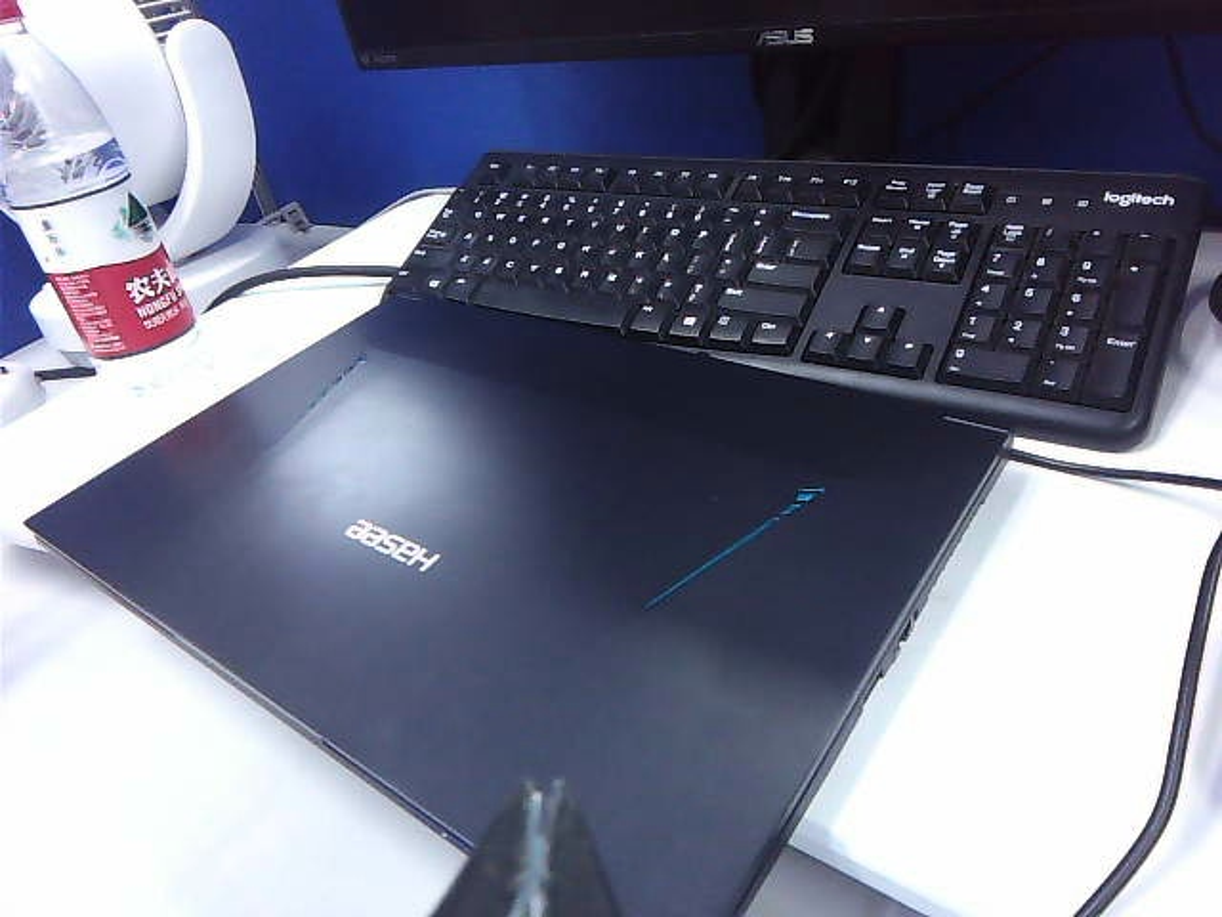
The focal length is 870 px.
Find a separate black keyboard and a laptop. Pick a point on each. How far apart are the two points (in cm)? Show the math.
Separate black keyboard: pixel (1012, 297), depth: about 40.0 cm
Laptop: pixel (503, 549), depth: about 32.6 cm
Difference in the image plane: about 24.8 cm
Depth difference = 40.0 - 32.6 = 7.4 cm
Straight-line distance = sqrt(difference in the image plane^2 + depth difference^2) = sqrt(24.8^2 + 7.4^2) = 25.9 cm
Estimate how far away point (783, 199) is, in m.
0.483
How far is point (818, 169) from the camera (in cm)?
48.8
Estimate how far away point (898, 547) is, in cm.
29.7
